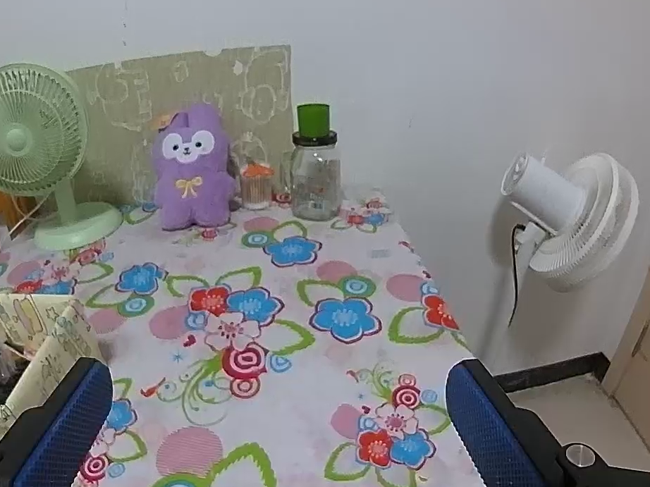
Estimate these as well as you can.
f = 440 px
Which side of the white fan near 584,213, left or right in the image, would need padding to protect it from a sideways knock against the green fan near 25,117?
Left
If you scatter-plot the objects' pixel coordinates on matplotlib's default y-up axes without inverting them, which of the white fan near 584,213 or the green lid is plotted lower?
The green lid
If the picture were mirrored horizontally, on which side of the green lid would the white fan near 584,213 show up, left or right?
Left
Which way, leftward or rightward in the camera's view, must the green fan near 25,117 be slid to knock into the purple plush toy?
Rightward
